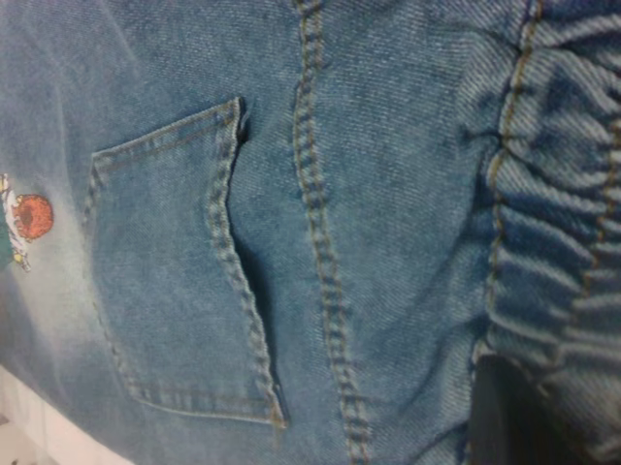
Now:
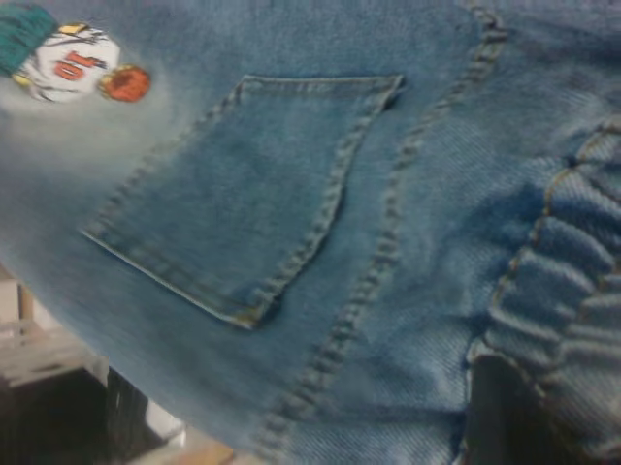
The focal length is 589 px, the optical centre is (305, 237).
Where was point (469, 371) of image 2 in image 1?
moved
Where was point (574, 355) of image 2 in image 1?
moved
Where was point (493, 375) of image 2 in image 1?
on the gripper
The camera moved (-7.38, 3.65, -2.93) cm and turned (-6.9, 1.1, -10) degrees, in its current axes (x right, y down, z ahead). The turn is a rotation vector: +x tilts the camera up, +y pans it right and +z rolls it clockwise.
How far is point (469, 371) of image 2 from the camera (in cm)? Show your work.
In image 1: it moved, so can't triangulate
Depth ≈ 12.7 cm
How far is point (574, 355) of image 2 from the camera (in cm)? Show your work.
In image 1: it moved, so can't triangulate
Depth ≈ 11.0 cm
